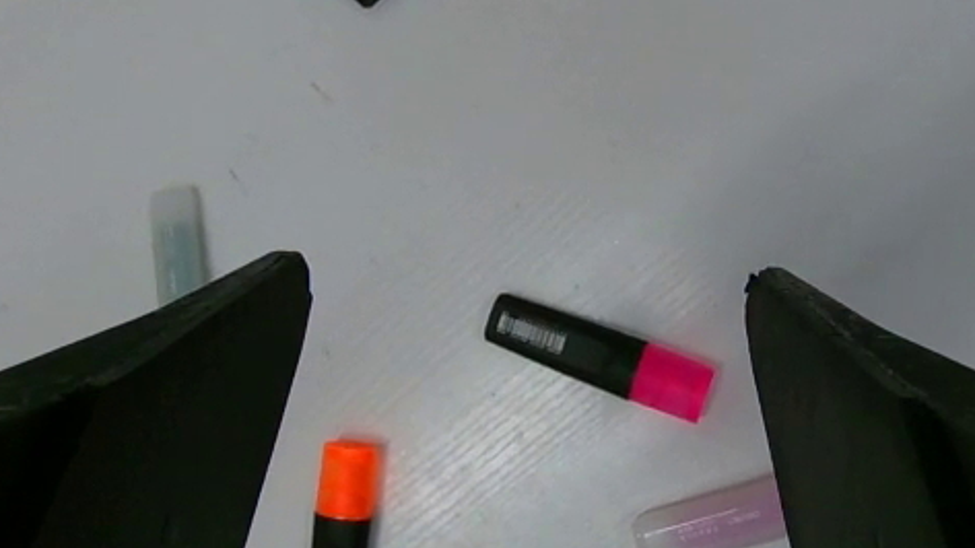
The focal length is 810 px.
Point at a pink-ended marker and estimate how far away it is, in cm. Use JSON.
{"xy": [741, 518], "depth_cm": 35.0}
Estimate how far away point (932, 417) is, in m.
0.078
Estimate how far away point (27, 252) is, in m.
0.443
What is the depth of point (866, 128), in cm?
36.6
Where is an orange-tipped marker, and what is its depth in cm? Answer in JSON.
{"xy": [351, 462], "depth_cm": 37.5}
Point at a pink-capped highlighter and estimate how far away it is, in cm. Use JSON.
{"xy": [644, 373], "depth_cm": 35.4}
